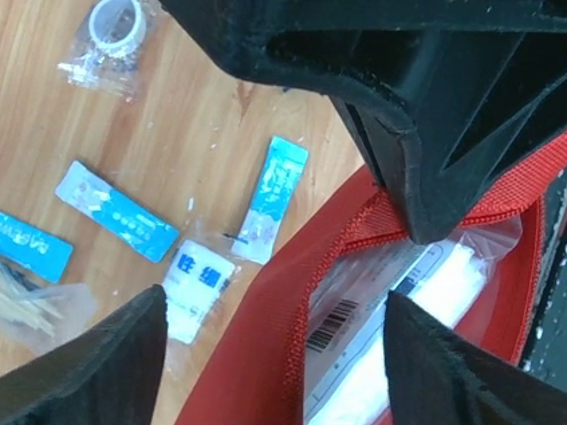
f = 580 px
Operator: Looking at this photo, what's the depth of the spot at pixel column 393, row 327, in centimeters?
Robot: Depth: 13.0 centimeters.
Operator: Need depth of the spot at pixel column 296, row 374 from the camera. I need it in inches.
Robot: Depth: 5.2 inches.
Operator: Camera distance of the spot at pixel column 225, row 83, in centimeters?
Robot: It's about 36.0 centimeters away.
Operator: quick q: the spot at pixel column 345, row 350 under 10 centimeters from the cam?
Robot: no
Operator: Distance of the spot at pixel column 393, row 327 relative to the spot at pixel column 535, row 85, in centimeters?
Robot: Roughly 5.9 centimeters.
